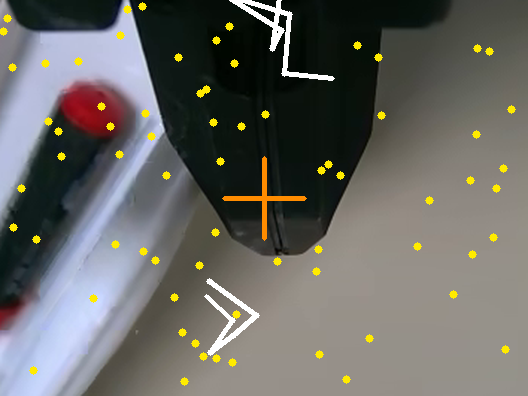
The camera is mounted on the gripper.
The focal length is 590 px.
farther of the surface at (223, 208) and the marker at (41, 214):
The marker at (41, 214)
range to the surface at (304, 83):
8 cm
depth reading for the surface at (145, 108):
18 cm
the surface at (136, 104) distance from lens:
18 cm
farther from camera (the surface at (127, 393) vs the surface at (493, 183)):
The surface at (127, 393)
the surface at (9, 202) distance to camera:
20 cm
